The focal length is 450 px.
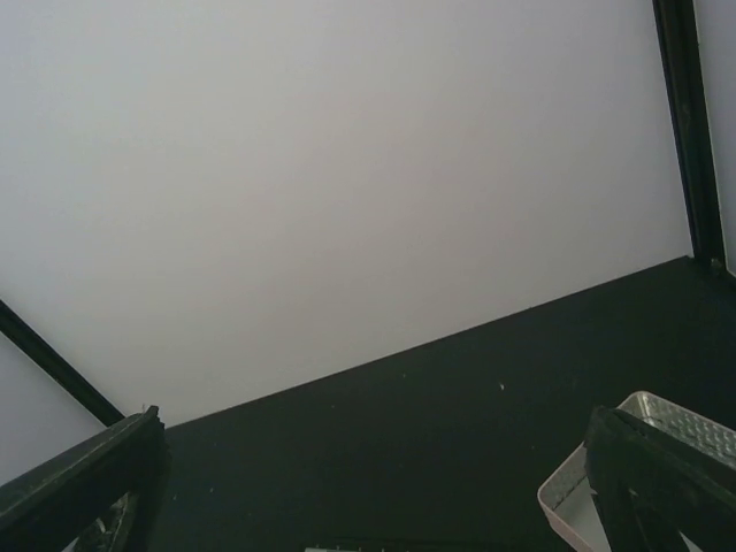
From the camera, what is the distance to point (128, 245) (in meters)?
0.784

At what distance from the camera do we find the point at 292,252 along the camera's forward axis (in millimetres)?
765

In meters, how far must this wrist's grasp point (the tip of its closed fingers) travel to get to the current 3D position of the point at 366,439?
0.629

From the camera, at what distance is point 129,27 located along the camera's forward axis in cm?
59.6

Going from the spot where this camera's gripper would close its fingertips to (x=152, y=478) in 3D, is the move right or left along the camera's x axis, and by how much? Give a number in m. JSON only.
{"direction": "left", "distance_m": 0.044}

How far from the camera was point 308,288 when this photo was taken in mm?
801

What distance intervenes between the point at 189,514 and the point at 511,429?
541 millimetres

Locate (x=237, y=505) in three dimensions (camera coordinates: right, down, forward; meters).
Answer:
(-0.199, 0.360, 0.704)

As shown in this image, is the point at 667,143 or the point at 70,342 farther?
the point at 70,342

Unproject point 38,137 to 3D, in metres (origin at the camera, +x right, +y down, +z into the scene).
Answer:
(-0.503, -0.217, 0.689)

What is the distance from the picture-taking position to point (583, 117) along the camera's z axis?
612 mm

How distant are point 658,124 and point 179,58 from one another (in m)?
0.661

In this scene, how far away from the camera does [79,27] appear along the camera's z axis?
60.2cm

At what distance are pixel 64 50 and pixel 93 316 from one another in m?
0.489

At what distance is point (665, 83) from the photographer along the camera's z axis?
1.900ft

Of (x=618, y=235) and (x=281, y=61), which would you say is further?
(x=618, y=235)

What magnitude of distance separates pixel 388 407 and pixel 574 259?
1.264ft

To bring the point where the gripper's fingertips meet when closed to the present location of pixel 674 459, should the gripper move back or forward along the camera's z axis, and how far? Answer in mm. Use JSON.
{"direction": "back", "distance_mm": 28}

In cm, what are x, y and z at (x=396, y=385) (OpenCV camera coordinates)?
(5.5, 18.1, 75.3)

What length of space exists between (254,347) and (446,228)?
1.458 ft

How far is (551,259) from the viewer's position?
73.1 centimetres

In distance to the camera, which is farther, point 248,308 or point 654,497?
point 248,308

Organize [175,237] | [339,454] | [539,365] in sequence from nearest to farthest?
[539,365] → [339,454] → [175,237]

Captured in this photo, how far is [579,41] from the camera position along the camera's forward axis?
1.850 feet

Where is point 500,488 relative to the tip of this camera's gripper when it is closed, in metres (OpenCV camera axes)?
(0.159, 0.214, 0.429)

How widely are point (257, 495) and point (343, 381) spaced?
0.775ft

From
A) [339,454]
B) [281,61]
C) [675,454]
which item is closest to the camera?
[675,454]
